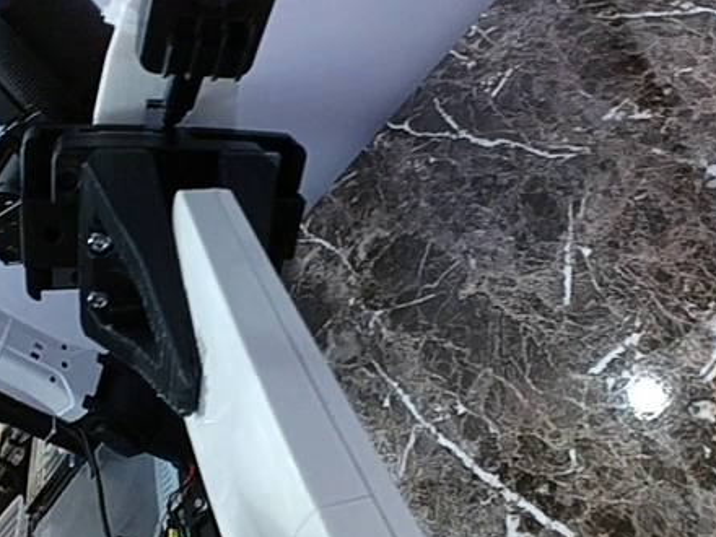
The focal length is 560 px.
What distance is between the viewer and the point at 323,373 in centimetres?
9.7

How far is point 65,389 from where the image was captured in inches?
17.44

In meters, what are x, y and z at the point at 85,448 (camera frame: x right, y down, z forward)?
(-0.409, 0.272, 0.742)

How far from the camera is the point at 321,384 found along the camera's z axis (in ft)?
0.310

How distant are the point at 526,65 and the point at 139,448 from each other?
21.06 inches

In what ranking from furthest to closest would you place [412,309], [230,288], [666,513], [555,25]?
[555,25] → [412,309] → [666,513] → [230,288]

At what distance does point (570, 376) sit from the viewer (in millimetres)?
330

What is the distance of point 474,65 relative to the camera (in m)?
0.583

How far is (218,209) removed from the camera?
0.453 ft

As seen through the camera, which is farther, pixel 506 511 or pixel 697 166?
pixel 697 166

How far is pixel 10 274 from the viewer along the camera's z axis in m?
0.532

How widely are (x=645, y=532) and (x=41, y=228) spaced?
1.019ft

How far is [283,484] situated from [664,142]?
385 mm

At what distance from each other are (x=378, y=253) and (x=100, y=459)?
54.7 cm

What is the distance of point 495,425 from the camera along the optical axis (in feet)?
1.144

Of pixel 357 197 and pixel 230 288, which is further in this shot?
pixel 357 197

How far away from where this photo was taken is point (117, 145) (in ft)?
0.510

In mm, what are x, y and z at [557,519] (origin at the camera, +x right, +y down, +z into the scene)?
(117, 142, 285)

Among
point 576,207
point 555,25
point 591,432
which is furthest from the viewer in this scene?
point 555,25

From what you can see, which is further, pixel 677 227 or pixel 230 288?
pixel 677 227

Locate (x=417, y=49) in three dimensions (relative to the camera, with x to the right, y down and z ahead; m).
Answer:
(0.079, -0.278, 0.674)

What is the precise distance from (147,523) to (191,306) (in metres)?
0.558

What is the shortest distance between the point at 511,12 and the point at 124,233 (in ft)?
1.914
